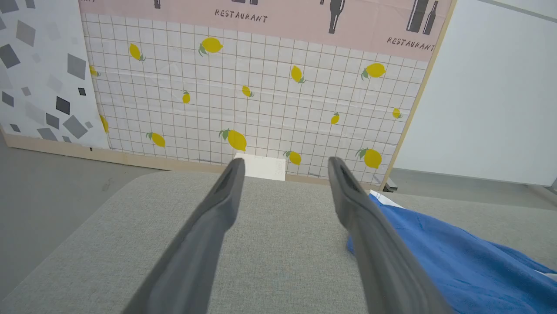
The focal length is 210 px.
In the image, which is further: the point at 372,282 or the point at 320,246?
the point at 320,246

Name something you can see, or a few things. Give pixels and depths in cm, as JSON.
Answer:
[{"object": "tiled lemon-pattern wall panel", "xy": [261, 87], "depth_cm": 81.3}, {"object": "garment", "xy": [439, 262], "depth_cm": 25.1}]

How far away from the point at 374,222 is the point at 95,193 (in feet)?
3.504

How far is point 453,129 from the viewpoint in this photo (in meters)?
1.029

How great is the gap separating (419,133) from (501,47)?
47.4cm

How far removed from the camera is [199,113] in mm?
867

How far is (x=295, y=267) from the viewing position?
0.834 feet

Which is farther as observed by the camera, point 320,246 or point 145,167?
point 145,167

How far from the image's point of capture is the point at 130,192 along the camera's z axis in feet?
1.192

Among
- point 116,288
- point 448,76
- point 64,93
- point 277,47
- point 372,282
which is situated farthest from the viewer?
point 448,76

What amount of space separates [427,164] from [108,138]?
1.566 metres

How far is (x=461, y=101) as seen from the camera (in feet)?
3.173

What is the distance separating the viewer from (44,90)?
841 millimetres

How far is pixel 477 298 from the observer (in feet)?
0.686

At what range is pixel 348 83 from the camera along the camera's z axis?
79.3 centimetres

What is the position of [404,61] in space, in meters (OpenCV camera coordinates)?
(0.454, -0.311, 0.753)

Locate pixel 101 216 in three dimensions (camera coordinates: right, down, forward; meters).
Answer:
(-0.256, 0.100, 0.306)

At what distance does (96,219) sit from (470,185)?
162.6cm
